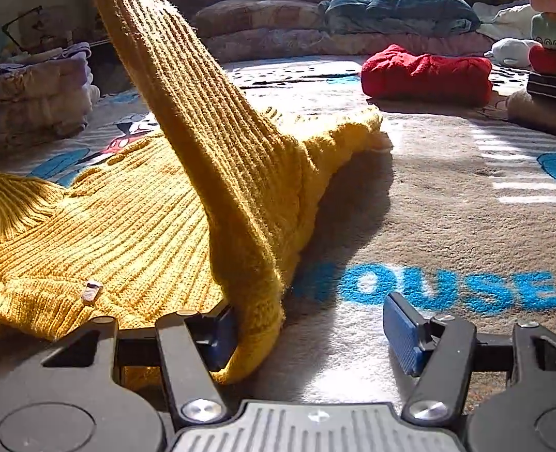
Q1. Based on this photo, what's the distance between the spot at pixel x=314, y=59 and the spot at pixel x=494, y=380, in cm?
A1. Close to 120.6 centimeters.

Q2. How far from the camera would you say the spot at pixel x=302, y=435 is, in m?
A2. The depth is 0.053 meters.

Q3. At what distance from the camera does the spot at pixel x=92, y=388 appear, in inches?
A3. Roughly 2.4 inches.

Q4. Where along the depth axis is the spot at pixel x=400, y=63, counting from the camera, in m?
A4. Close to 0.503 meters.

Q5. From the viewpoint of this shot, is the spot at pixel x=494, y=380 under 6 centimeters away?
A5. no

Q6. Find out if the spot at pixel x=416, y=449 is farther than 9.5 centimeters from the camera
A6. no

